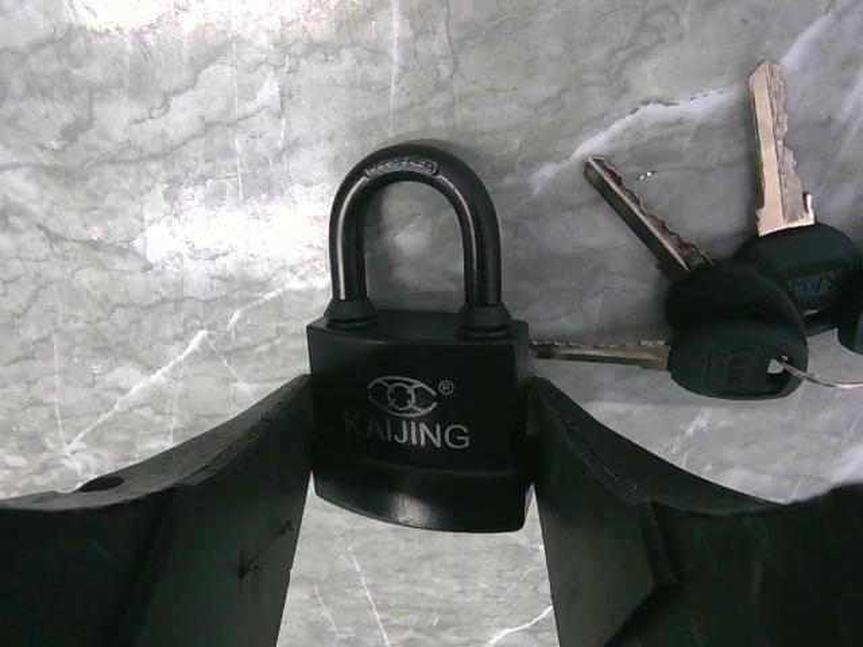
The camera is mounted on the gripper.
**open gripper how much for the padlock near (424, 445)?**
0.053 m

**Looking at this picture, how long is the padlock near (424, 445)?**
0.091 m

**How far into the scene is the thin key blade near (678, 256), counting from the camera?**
0.122 m

